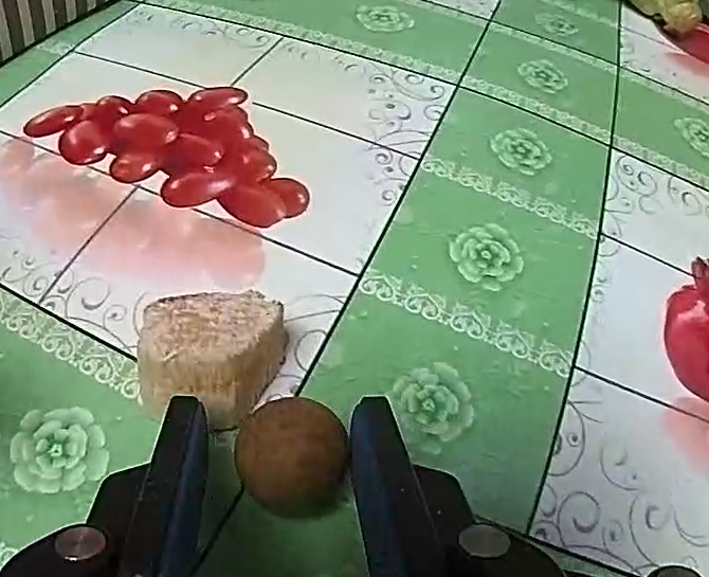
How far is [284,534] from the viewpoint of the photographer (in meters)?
0.121

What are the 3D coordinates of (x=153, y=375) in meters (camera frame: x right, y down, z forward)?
(-0.040, 0.018, 0.125)

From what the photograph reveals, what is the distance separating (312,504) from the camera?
12.1cm

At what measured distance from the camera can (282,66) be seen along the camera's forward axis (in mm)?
217

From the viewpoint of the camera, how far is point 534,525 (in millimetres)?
127

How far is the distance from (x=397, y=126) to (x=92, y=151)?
0.310 feet

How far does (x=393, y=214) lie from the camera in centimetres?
17.7

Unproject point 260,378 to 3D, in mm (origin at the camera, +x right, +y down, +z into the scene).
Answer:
(-19, 19, 132)

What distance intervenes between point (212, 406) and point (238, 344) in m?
0.014

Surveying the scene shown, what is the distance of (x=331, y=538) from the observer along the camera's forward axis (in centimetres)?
12.2

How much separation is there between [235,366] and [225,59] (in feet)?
0.436

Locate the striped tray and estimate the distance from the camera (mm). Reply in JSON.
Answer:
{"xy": [8, 1], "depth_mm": 190}

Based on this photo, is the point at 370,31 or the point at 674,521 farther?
the point at 370,31

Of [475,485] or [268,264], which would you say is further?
[268,264]

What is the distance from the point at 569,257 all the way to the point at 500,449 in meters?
0.063

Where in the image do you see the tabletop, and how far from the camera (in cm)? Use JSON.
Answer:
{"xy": [474, 160], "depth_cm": 19.5}

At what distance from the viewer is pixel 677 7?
0.263 m

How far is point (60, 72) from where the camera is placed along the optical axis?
20.5cm

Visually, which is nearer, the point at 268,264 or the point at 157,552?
the point at 157,552
